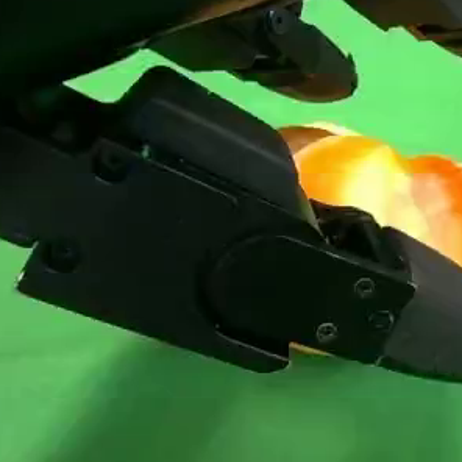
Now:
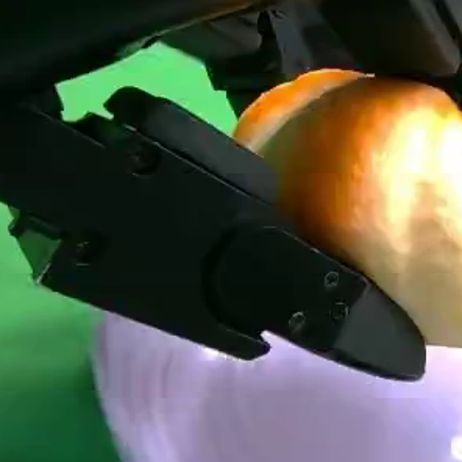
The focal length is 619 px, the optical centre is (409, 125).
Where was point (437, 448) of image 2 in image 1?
out of view
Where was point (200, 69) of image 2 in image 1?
hidden
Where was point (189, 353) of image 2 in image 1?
out of view
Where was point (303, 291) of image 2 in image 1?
on the gripper
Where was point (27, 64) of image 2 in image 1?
on the gripper
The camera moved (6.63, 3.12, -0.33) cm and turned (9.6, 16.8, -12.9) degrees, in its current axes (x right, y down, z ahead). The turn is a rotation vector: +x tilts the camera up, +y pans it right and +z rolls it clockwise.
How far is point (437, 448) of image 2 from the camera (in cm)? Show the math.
In image 1: out of view, so can't triangulate
Depth by eye: about 18.8 cm
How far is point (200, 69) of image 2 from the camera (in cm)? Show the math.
In image 1: hidden, so can't triangulate
Depth by eye: about 47.2 cm
